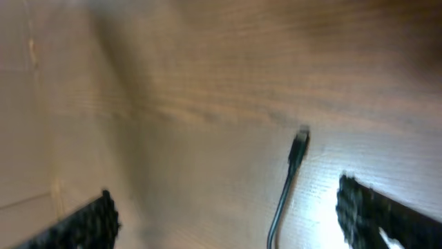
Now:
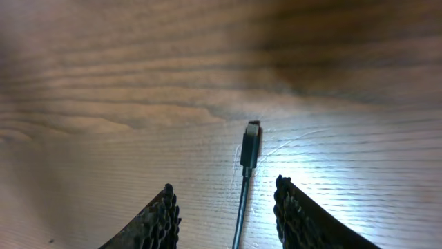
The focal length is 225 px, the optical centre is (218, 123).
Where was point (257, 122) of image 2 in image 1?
[307, 132]
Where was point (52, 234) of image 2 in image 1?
[131, 192]
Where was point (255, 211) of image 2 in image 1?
[294, 205]
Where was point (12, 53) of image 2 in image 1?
[132, 55]
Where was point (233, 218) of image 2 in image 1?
[275, 208]
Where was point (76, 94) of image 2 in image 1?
[170, 90]
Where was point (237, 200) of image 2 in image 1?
[279, 193]
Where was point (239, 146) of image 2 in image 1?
[289, 149]
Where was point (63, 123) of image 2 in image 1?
[156, 110]
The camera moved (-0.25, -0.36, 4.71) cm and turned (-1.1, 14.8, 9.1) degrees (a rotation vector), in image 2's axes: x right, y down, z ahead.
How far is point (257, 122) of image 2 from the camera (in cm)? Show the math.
Match in image 1: (307, 132)
Lens distortion: small
With the camera's turn undone = (307, 132) rotated by (1.1, -14.8, -9.1) degrees = (245, 118)
Shift in x = 245 - 257 = -12 px
Pixels from centre = 245 - 218 = 27 px
Depth = (focal length * move right - pixels from centre * move ahead) / shift = (225 * (-0.25) - 27 * 4.71) / (-12) = (-56.25 - 127.17) / (-12) = -183.42 / (-12) = 15.3 cm
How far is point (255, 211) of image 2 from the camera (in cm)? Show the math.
Match in image 1: (294, 205)
Lens distortion: small
With the camera's turn undone = (294, 205) rotated by (1.1, -14.8, -9.1) degrees = (244, 188)
Shift in y = 188 - 211 = -23 px
Pixels from centre = 188 - 123 = 65 px
Depth = (focal length * move down - pixels from centre * move ahead) / shift = (225 * (-0.36) - 65 * 4.71) / (-23) = (-81 - 306.15) / (-23) = -387.15 / (-23) = 16.8 cm
